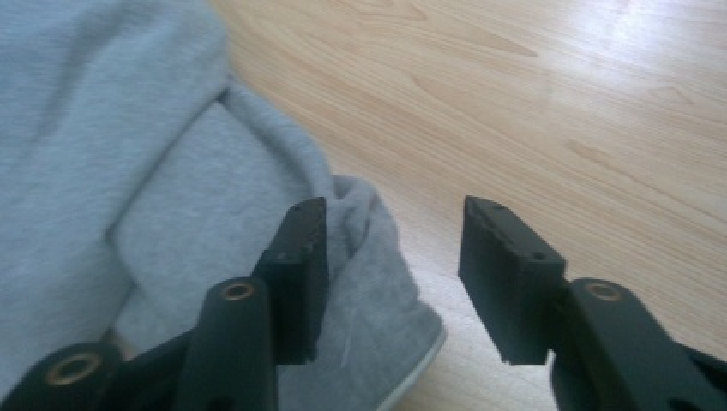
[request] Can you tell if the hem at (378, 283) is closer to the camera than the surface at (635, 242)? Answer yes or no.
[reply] Yes
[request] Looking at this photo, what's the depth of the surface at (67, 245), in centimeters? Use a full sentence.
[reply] From the lens, the surface at (67, 245) is about 16.2 cm away.
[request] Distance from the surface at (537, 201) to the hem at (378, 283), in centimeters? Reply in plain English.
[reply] Straight-line distance, the hem at (378, 283) to the surface at (537, 201): 9.4 cm.
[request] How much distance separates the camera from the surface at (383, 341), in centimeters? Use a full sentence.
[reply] Seen from the camera, the surface at (383, 341) lies at a depth of 11.9 cm.
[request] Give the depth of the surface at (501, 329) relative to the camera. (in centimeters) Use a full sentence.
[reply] From the lens, the surface at (501, 329) is about 8.1 cm away.
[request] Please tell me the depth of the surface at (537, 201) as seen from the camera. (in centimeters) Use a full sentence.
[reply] Relative to the camera, the surface at (537, 201) sits at a depth of 17.9 cm.
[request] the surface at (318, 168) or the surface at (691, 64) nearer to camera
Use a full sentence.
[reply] Comparing how far the surface at (318, 168) and the surface at (691, 64) are from the camera, the nearer is the surface at (318, 168).
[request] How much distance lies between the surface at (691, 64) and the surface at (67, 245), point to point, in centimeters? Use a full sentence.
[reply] The actual distance between the surface at (691, 64) and the surface at (67, 245) is close to 33.5 cm.
